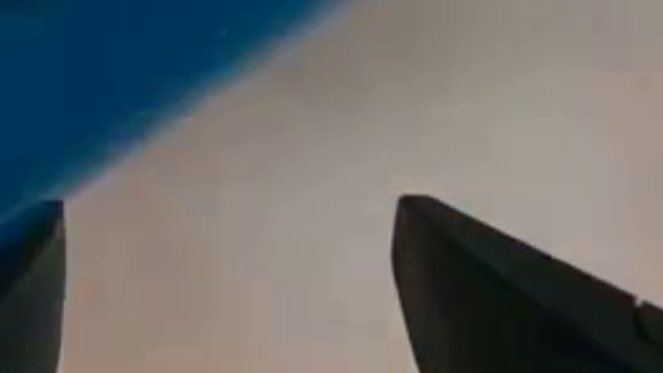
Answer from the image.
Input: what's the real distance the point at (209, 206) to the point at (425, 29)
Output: 4.5 cm.
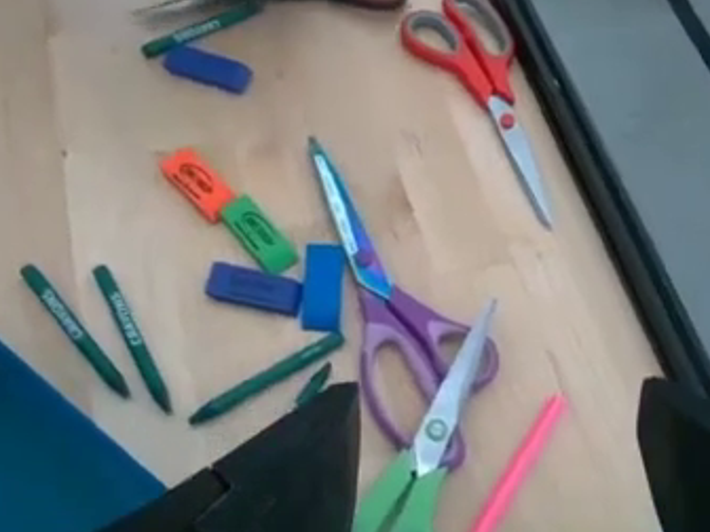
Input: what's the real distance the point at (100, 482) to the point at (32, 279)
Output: 11.0 cm.
